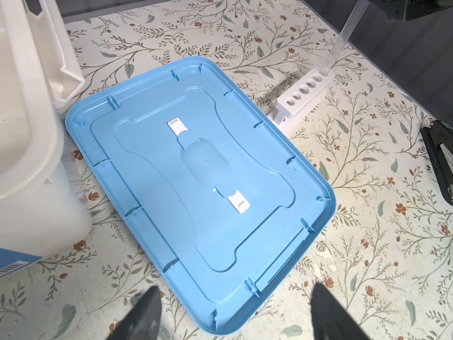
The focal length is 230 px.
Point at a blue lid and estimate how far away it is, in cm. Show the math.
Position in the image: (222, 201)
Edges: (135, 77), (282, 280)
Size in pixels = √((282 − 135)² + (280 − 77)²) = 251 px
Physical size ≈ 33.8 cm
Distance = focal length × physical size ÷ size in pixels = 230 × 33.8 ÷ 251 = 31.0 cm
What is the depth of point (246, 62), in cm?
45.5
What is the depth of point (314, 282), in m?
0.29
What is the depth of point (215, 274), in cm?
26.8
